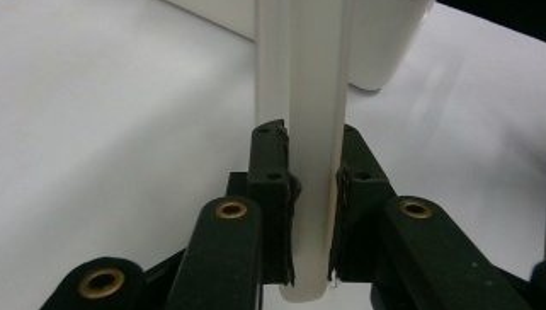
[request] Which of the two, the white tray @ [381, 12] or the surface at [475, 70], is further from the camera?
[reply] The surface at [475, 70]
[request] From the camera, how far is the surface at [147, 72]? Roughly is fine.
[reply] Approx. 30 centimeters
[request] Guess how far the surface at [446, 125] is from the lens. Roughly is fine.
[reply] Approx. 30 centimeters
